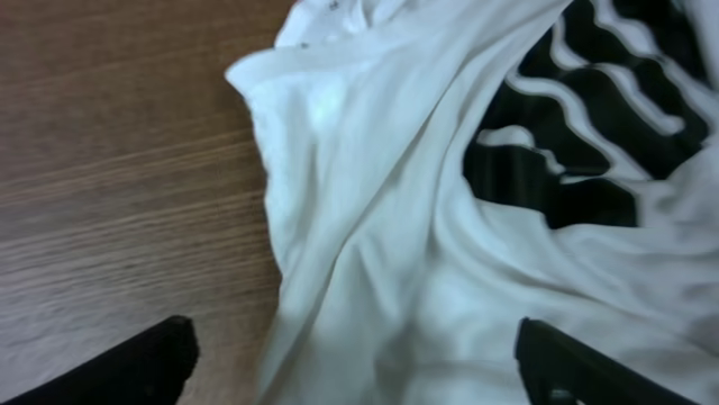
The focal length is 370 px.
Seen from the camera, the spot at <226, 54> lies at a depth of 159 mm.
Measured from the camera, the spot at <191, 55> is 159 mm away.
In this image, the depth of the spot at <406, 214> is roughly 135 mm.
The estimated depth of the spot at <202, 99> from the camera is 153 mm.
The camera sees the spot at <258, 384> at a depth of 124 mm.
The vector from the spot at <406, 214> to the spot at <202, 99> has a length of 97 mm.
